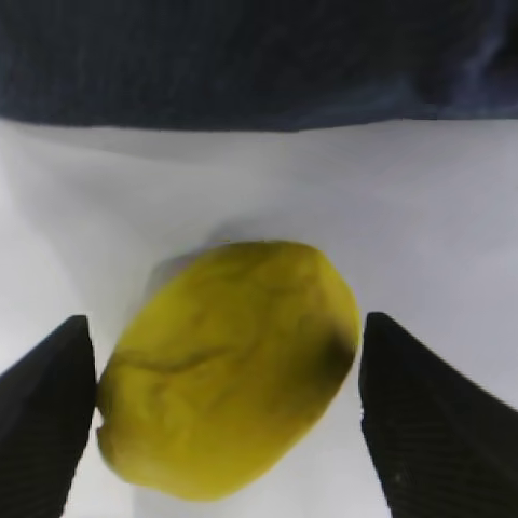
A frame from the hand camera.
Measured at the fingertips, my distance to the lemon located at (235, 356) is 0.010 meters.
